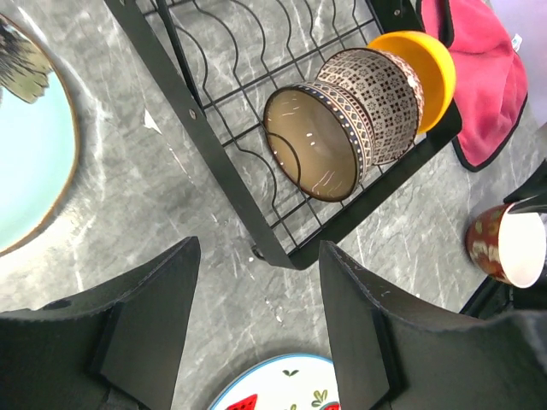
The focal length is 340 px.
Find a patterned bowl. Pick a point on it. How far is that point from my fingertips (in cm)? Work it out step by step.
Where the fingertips would meet: at (259, 247), depth ≈ 14.9 cm
Patterned bowl: at (338, 149), depth ≈ 28.1 cm
Ahead = object depth - fingertip depth = 28.1 - 14.9 = 13.2 cm
Right of the fingertips ≈ 6.2 cm
Down from the fingertips ≈ -6.6 cm
Distance = sqrt(ahead^2 + right^2 + down^2) = sqrt(13.2^2 + 6.2^2 + (-6.6)^2) = 16.0 cm
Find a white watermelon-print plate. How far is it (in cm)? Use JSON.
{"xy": [289, 382], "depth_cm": 33.9}
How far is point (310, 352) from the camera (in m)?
0.362
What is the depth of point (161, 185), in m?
0.302
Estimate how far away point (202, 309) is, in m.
0.313
